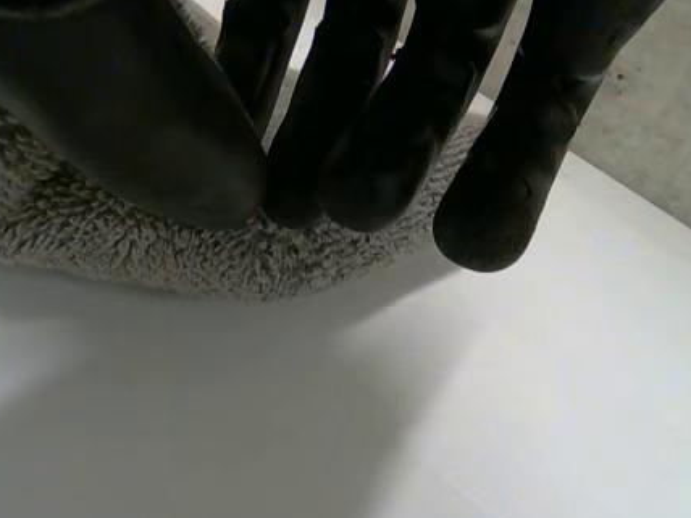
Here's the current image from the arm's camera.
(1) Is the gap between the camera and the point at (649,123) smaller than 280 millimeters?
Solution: no
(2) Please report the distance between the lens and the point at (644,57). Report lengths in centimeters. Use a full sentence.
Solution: From the lens, the point at (644,57) is about 59.5 centimeters away.
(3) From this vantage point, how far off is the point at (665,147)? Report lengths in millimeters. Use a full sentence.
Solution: The point at (665,147) appears at a camera distance of 606 millimeters.
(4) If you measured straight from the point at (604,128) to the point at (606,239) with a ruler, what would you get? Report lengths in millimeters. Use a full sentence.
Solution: Between the point at (604,128) and the point at (606,239), the distance is 187 millimeters.
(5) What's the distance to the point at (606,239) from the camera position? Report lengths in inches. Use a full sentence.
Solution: The depth of the point at (606,239) is 19.0 inches.
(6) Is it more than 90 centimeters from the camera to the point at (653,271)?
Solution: no
